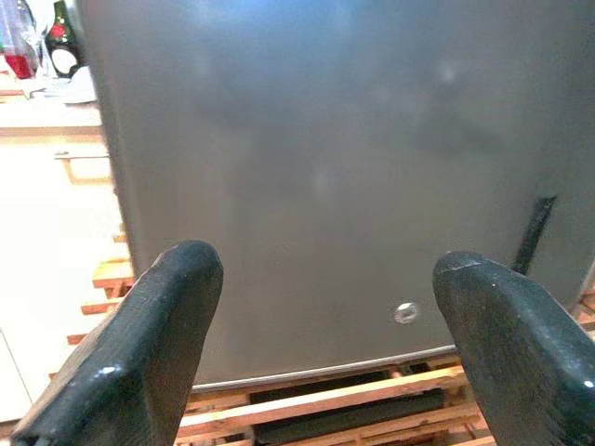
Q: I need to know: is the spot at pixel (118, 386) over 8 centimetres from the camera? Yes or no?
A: no
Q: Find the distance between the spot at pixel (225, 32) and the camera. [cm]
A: Estimated at 19.5 centimetres.
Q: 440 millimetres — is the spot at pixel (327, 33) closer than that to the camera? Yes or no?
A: yes
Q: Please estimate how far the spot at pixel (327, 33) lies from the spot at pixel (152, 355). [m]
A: 0.192 metres or so.
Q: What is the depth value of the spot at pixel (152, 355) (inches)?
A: The depth is 2.4 inches.
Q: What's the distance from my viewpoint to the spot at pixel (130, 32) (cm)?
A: 19.1 centimetres, roughly.
